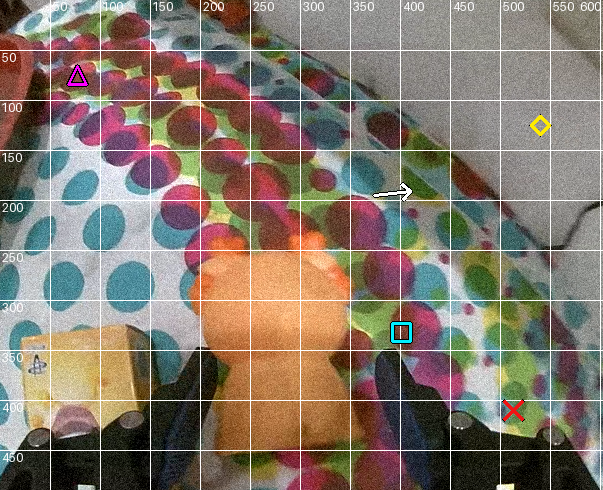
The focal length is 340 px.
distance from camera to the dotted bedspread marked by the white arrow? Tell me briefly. About 18.2 cm.
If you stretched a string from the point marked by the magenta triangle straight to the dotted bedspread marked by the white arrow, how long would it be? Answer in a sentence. My estimate is 24.9 cm.
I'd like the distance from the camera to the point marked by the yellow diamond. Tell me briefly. Estimated at 14.0 cm.
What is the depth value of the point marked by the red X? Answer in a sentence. It's roughly 13.9 cm from the lens.
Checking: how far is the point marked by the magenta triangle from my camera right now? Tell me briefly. 18.8 cm or so.
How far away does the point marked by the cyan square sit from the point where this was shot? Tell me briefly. Somewhere near 14.9 cm.
